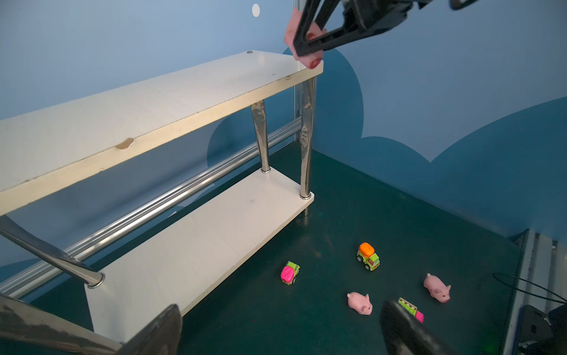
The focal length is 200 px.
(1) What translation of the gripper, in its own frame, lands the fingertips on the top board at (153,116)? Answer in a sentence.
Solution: In the end effector's own frame, reaching the top board at (153,116) takes a move of 0.128 meters to the left, 0.065 meters up and 0.160 meters forward.
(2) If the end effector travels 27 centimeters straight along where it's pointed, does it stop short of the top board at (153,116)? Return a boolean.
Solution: false
